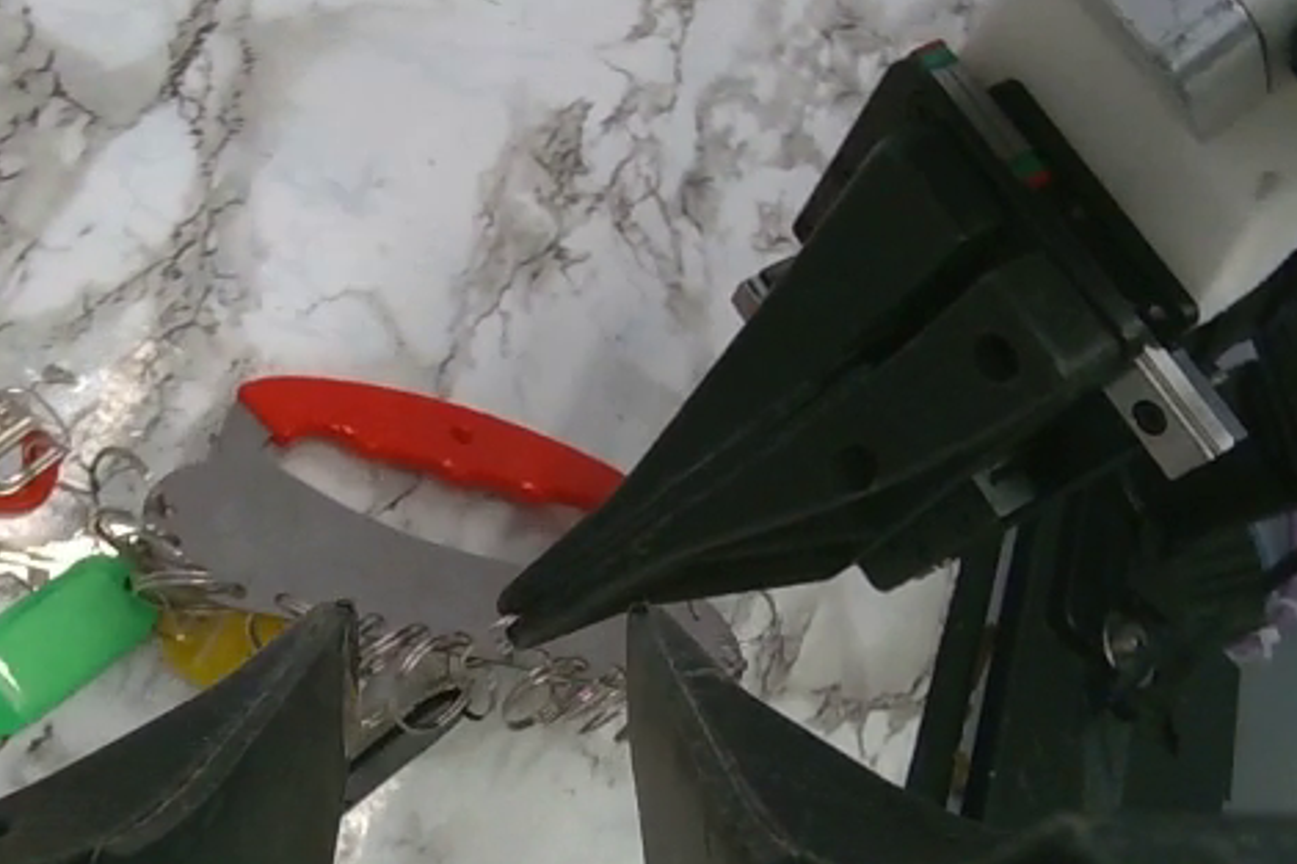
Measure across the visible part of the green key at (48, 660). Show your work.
Actual size ≈ 2.2 cm
Edges: (11, 606), (70, 692)
Size in pixels = √((70 - 11)² + (692 - 606)²) = 104 px
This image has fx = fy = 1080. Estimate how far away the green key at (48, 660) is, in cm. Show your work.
Distance from the camera = focal length × actual size / size in pixels = 1080 × 2.2 / 104 = 22.8 cm
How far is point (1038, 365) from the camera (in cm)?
15.9
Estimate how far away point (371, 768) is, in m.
0.243
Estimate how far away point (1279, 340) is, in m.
0.392
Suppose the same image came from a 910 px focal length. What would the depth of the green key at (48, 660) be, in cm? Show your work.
Distance from the camera = focal length × actual size / size in pixels = 910 × 2.2 / 104 = 19.3 cm
